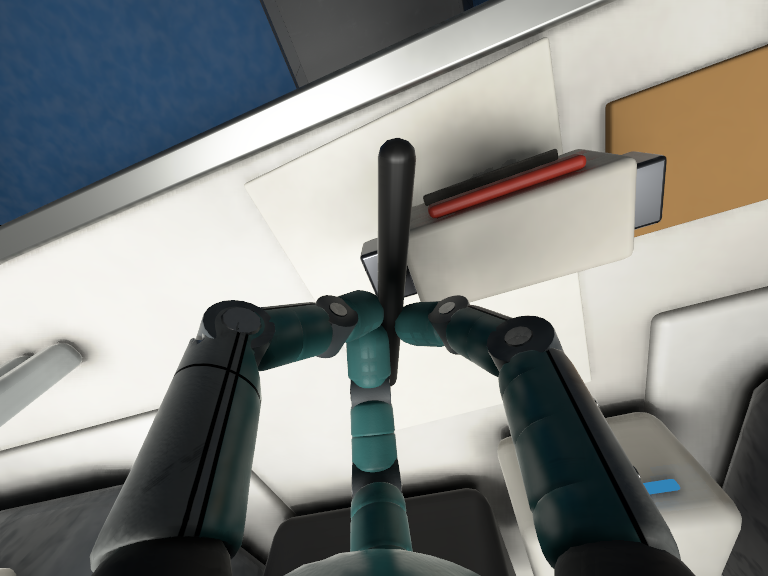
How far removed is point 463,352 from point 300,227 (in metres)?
0.22

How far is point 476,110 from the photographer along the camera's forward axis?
0.23 meters

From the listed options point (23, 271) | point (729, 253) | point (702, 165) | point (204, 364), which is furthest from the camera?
point (23, 271)

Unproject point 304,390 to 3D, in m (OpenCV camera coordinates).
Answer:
(-0.105, 0.135, 0.396)

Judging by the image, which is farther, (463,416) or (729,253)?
(463,416)

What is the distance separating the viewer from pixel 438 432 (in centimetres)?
43.2

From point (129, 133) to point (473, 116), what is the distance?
4.247 feet

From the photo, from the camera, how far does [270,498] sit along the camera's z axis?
1.674ft

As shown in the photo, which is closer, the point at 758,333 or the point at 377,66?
the point at 377,66

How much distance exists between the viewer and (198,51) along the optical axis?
915 mm

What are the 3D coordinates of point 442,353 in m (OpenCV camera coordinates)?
(0.068, 0.076, 0.350)

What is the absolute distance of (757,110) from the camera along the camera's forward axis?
0.740 feet

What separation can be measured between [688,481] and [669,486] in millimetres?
22

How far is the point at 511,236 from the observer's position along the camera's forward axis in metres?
0.16

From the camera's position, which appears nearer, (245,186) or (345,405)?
(245,186)

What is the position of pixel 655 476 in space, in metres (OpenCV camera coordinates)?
(0.283, 0.197, 0.313)

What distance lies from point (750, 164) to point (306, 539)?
2.265 ft

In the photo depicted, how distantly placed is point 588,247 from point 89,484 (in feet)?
2.50

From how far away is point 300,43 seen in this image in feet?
2.29

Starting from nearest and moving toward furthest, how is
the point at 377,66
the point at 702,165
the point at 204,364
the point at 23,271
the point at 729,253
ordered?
the point at 204,364, the point at 377,66, the point at 702,165, the point at 729,253, the point at 23,271

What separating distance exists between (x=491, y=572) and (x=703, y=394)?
13.31 inches

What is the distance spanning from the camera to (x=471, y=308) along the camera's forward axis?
4.09 inches

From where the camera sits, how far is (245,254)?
30.3cm
